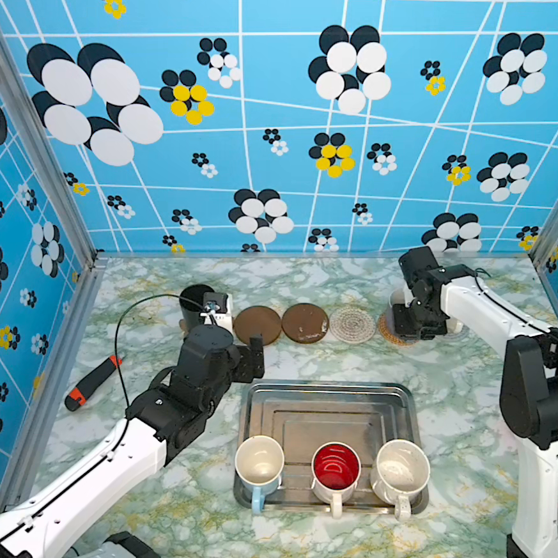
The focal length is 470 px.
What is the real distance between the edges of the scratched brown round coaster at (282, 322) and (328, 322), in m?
0.107
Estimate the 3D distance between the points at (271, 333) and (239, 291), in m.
0.150
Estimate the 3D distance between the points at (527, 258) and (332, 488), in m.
0.835
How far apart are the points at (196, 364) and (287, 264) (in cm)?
66.9
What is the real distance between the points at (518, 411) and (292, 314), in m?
0.597
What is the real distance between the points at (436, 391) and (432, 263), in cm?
29.8
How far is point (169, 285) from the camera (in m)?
1.172
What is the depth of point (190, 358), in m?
0.587
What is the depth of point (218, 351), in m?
0.596
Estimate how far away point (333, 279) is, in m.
1.186
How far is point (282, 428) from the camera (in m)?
0.931
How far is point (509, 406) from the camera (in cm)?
60.0
